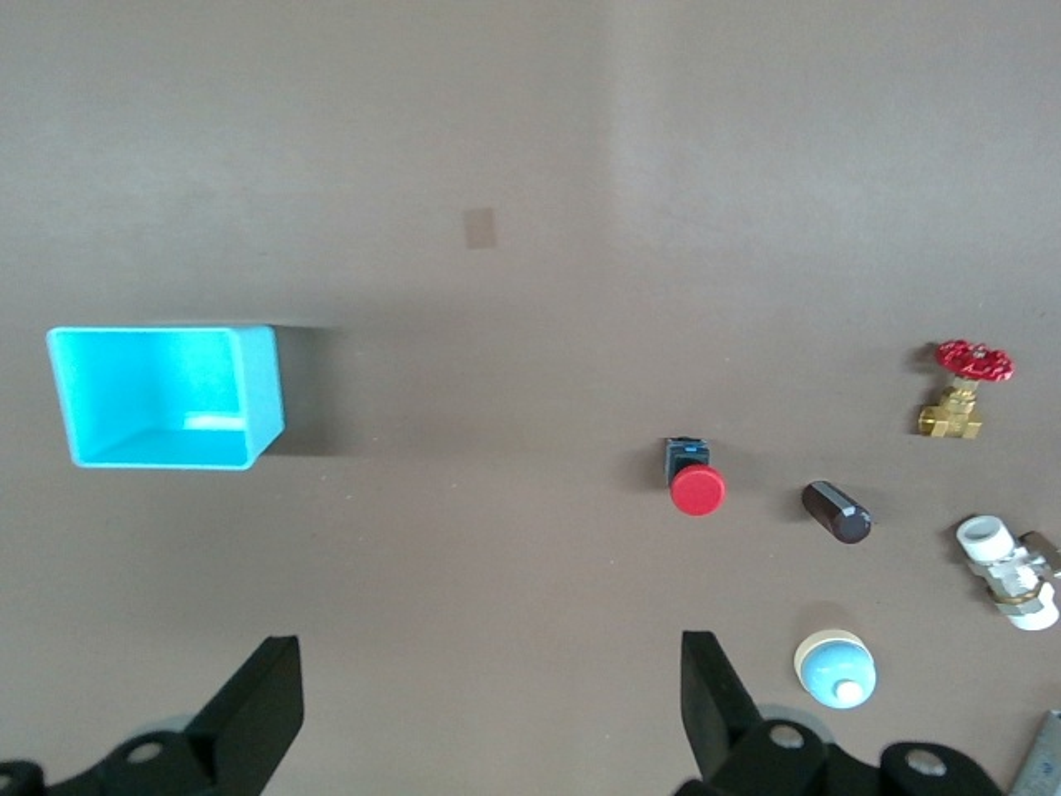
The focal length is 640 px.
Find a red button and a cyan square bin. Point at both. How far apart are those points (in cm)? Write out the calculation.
Red button: at (698, 488), depth ≈ 45.6 cm
Cyan square bin: at (178, 398), depth ≈ 55.2 cm
Difference in the image plane ≈ 43.0 cm
Depth difference = 55.2 - 45.6 = 9.6 cm
Straight-line distance = sqrt(difference in the image plane^2 + depth difference^2) = sqrt(43.0^2 + 9.6^2) = 44.1 cm
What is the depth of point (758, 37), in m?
0.446
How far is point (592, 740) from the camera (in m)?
0.610
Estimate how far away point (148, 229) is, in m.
0.514
